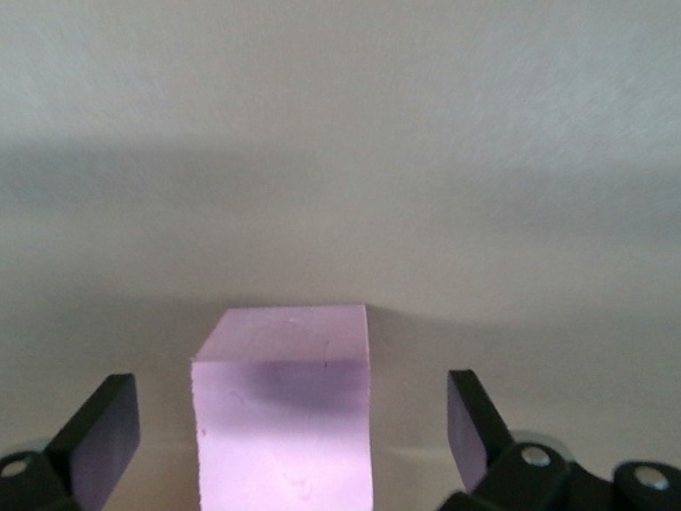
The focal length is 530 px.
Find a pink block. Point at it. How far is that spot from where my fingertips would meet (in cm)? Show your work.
Where the fingertips would meet: pixel (294, 378), depth ~ 16.4 cm
Pink block: pixel (286, 421), depth ~ 18.0 cm
Forward = object depth - fingertip depth = 18.0 - 16.4 = 1.6 cm
Right of the fingertips ~ -0.4 cm
Down from the fingertips ~ 2.1 cm
Total distance = sqrt(forward**2 + right**2 + down**2) = sqrt(1.6**2 + (-0.4)**2 + 2.1**2) = 2.7 cm
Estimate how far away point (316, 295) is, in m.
0.243
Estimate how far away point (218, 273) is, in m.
0.243
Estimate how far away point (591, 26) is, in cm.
22.9
